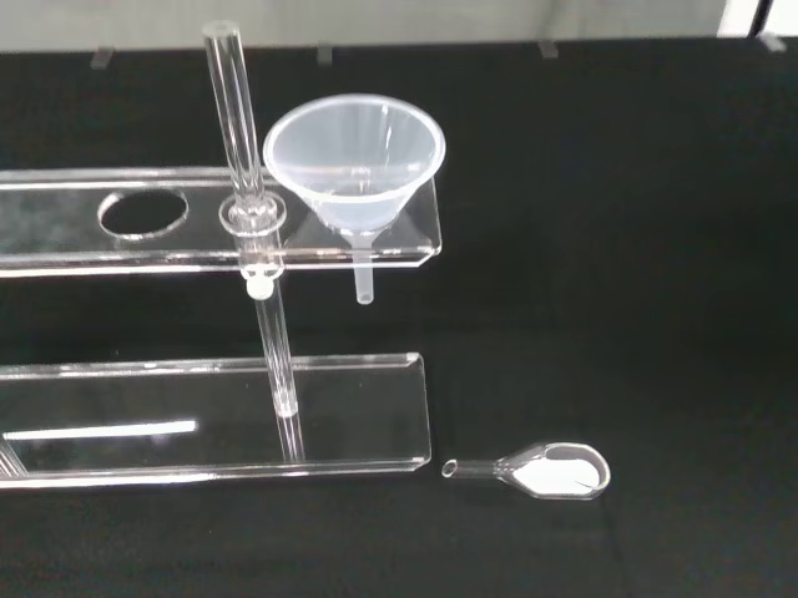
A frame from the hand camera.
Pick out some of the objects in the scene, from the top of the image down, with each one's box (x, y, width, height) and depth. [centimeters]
- glass tube: [203, 21, 95, 396], 40.1 cm
- clear plastic funnel: [263, 95, 182, 208], 42.1 cm

